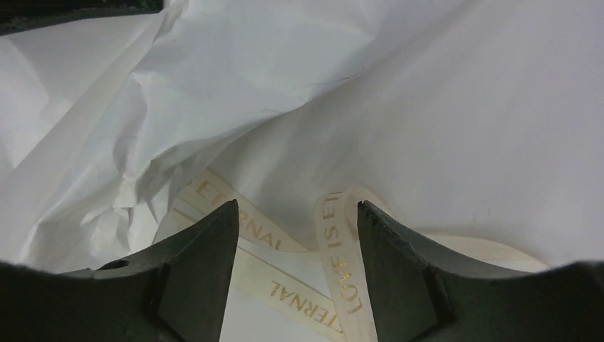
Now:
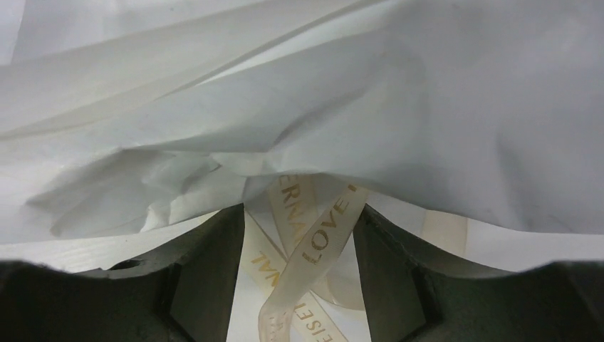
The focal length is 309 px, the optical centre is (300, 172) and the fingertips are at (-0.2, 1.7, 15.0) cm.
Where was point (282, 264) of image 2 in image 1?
[284, 277]
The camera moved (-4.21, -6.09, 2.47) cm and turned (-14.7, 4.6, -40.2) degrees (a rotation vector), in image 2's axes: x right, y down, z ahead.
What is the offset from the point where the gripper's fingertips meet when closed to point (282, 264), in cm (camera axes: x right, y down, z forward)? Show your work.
Match in image 1: (284, 277)
Lens distortion: small
Without the rotation = (284, 277) rotated by (14.7, -4.6, 40.2) degrees = (226, 159)
Disparity in y = 159 - 264 = -105 px
Pixels from centre = 159 - 172 = -13 px
Depth = (focal length × move down - pixels from centre × move ahead) / disparity = (309 × (-6.09) - (-13) × 2.47) / (-105) = (-1881.81 - (-32.11)) / (-105) = -1849.7 / (-105) = 17.6 cm
Right of the camera = (x - centre x) × depth / focal length = (282 - 300) × 17.6 / 309 = -1.0 cm
Down from the camera = (y - centre y) × depth / focal length = (264 - 172) × 17.6 / 309 = 5.2 cm
Offset = (right, down, depth) - fingertips = (-1.0, 5.2, 17.6) - (-0.2, 1.7, 15.0) = (-0.8, 3.5, 2.6) cm
Between the fingers? no
